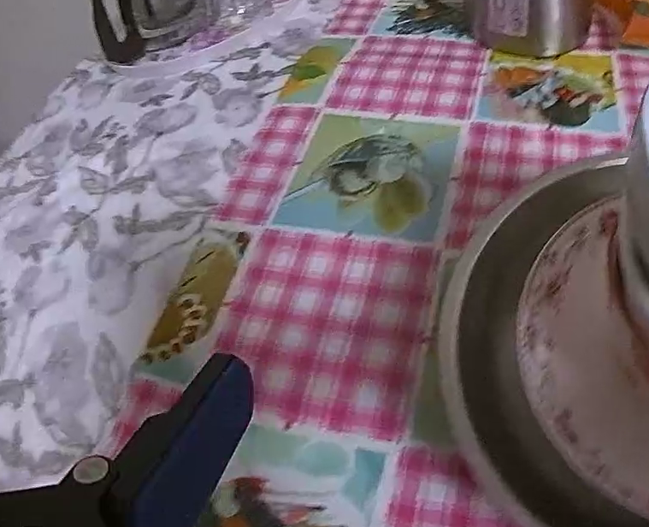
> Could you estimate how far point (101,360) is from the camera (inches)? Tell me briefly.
Somewhere near 12.9 in.
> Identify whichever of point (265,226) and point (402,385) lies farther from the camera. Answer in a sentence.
Point (265,226) lies farther out.
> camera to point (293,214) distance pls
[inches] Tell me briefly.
Roughly 14.2 in from the viewpoint.
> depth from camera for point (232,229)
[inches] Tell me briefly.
About 14.5 in.
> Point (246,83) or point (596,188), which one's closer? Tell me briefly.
Going with point (596,188).
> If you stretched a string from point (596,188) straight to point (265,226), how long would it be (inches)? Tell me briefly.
Somewhere around 8.5 in.
